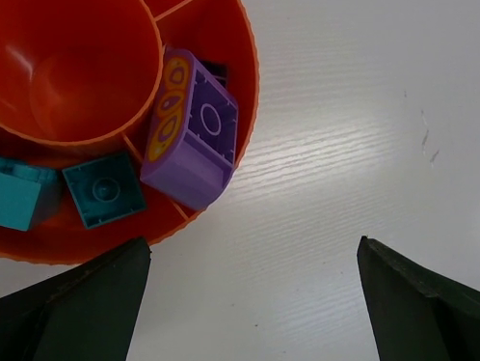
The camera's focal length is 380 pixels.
To set a cup at the far right of the pair in the image, next to which object should it go, the purple brick located at 189,163 or the blue lego located at 103,184?
A) the purple brick B) the blue lego
A
If a tool must reach the purple brick located at 189,163 from the side not facing the blue lego located at 103,184, is that right or left, from the camera's view?
A) right B) left
A
